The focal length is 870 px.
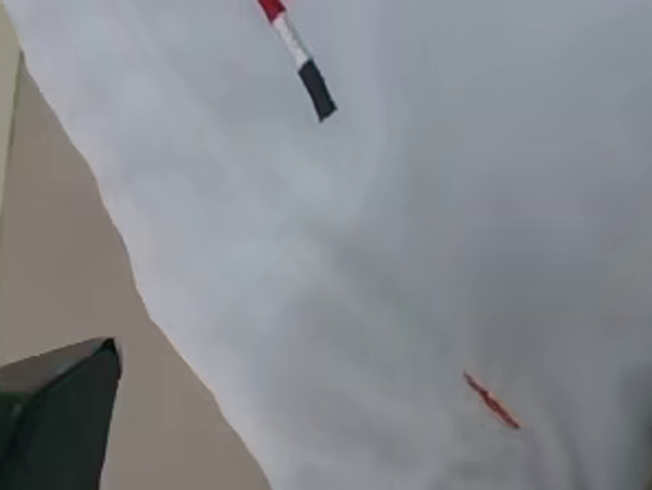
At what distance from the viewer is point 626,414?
0.095 m

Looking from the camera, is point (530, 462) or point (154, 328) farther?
point (154, 328)

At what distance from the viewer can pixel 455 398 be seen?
11.1 cm

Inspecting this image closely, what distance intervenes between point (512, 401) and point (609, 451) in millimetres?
14

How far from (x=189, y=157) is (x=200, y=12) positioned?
0.89 inches

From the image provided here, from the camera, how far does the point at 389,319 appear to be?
4.66 inches

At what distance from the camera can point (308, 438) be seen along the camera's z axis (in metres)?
0.125

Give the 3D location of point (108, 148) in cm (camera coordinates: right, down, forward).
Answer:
(-3.7, -1.7, 15.1)

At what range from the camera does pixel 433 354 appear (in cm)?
11.4

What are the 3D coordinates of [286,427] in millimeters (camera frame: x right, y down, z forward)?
(-6, 27, 127)

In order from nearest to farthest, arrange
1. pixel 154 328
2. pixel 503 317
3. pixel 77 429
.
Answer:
1. pixel 77 429
2. pixel 503 317
3. pixel 154 328

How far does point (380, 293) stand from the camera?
0.119 m

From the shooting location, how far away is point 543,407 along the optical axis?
0.334 ft

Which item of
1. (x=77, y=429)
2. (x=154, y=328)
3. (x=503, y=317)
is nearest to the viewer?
(x=77, y=429)

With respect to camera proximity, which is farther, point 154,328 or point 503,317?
point 154,328

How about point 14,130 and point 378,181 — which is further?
point 14,130

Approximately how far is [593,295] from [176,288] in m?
0.070

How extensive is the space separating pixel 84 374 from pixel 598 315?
57 millimetres

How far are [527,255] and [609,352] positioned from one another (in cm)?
1.8

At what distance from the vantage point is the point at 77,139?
0.514 feet

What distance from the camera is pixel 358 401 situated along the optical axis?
4.78 inches

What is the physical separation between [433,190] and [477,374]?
0.025m

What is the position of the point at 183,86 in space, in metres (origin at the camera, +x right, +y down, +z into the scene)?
(-0.023, -0.025, 0.140)
